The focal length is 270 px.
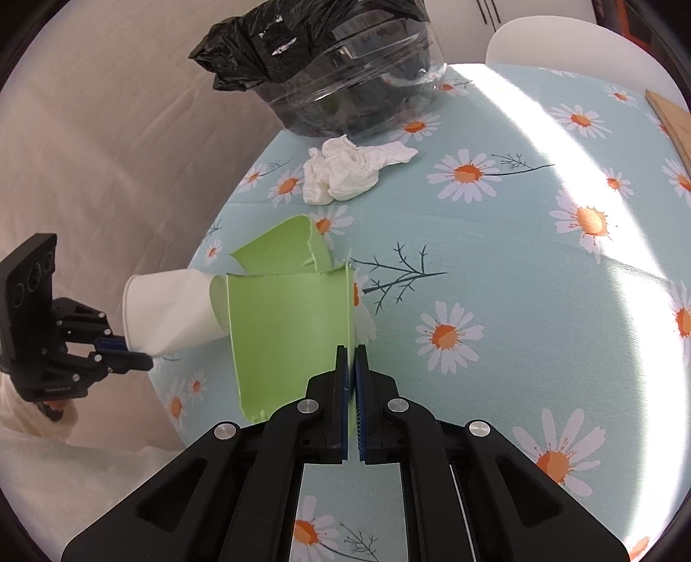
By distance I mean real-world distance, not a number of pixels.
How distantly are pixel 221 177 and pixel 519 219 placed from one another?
60.8 centimetres

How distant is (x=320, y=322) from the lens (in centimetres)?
13.9

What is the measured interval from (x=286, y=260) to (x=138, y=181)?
0.455m

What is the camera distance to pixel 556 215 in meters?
0.131

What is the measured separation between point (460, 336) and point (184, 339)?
196mm

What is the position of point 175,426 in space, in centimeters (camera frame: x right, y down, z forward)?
(-18.9, 15.6, 22.4)

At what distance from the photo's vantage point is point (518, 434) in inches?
3.89

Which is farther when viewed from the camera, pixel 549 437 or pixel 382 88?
pixel 382 88

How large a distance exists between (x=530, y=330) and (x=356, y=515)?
14.8 cm

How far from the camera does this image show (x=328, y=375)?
9.6cm

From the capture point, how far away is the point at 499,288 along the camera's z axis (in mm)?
137

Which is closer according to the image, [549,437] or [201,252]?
[549,437]

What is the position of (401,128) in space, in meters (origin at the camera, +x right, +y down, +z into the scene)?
(0.061, -0.171, 0.245)

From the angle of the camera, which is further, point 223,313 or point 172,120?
point 172,120

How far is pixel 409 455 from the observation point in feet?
0.186

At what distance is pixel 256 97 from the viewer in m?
0.531

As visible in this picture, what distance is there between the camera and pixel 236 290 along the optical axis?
13.7 centimetres
